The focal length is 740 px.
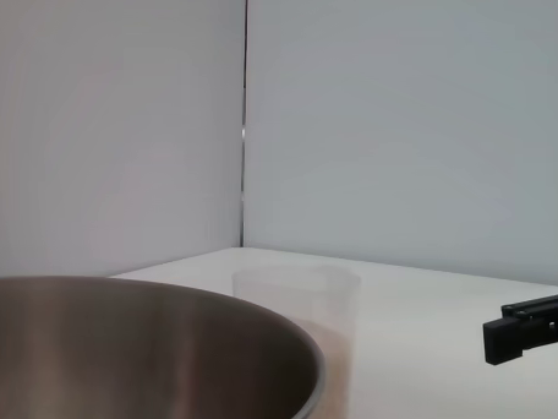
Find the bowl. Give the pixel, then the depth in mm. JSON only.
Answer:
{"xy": [98, 386], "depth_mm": 356}

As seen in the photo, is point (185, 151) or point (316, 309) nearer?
point (316, 309)

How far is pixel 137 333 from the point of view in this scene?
0.365 m

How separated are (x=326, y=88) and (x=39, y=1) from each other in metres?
0.339

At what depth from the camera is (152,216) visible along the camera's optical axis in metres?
0.800

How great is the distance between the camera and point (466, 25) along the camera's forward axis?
768mm

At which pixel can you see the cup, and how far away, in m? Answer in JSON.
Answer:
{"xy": [334, 354], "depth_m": 0.394}

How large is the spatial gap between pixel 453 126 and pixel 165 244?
33.4 cm

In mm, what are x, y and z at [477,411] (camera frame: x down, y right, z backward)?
(115, 113, -429)

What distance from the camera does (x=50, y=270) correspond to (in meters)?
0.688

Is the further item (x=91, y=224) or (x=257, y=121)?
(x=257, y=121)

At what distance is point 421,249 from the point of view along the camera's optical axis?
32.14 inches

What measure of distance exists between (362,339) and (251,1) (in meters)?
0.502

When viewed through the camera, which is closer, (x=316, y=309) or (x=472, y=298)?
(x=316, y=309)

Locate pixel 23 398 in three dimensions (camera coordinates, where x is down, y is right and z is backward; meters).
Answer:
(0.088, -0.118, -0.347)

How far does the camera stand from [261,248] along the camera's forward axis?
0.928m

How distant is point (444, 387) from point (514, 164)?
358 mm

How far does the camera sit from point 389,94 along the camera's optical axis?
820mm

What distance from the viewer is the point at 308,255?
0.881 metres
